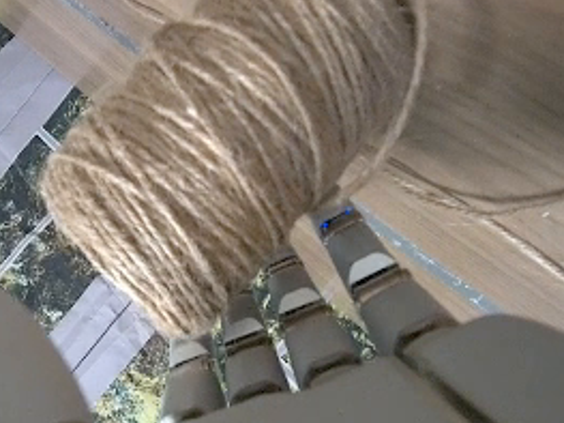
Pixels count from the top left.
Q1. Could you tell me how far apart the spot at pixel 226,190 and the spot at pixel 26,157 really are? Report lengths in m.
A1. 0.624 m

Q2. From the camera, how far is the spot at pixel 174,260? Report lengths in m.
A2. 0.119 m

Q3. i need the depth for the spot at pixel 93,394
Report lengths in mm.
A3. 504 mm

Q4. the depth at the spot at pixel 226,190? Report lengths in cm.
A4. 12.5 cm

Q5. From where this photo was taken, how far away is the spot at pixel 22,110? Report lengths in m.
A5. 0.667 m

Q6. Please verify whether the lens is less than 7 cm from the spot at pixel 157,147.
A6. nope

